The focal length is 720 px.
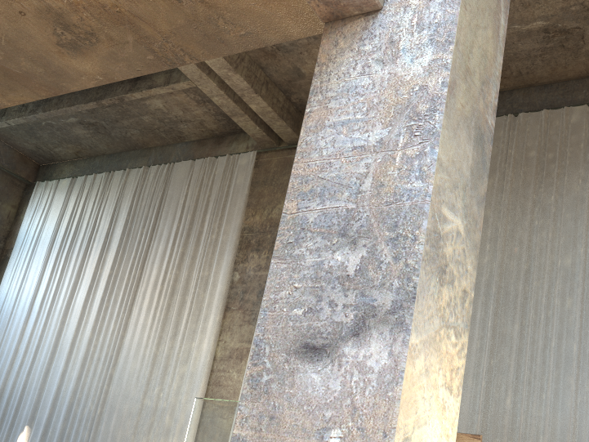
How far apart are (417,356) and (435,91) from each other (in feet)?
3.79

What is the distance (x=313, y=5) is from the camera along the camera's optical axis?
3.59m

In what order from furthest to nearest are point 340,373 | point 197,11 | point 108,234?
point 108,234 → point 197,11 → point 340,373

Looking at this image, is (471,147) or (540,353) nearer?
(471,147)

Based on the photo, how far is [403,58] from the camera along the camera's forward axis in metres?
3.30

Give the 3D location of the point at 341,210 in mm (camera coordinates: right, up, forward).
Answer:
(201, 44, 3093)

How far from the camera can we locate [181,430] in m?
13.8

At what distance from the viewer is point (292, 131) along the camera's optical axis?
15.5 metres

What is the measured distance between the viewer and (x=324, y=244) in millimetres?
3055

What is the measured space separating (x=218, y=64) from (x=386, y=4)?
35.0ft

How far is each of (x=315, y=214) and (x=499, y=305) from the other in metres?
9.11

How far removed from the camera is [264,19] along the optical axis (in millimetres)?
4597

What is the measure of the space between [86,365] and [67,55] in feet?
39.5

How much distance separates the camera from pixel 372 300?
9.19ft

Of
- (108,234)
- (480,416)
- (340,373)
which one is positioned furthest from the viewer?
(108,234)

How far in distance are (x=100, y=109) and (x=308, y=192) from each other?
49.7 ft

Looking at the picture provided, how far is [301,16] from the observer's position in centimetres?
450

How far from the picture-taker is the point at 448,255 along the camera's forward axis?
302cm

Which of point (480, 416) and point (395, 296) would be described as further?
point (480, 416)

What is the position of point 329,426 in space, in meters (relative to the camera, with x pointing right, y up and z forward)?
(0.13, -0.77, 2.65)

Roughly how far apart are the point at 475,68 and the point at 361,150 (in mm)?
715

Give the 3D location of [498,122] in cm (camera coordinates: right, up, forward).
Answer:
(372, 179, 1318)

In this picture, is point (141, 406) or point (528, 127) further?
point (141, 406)
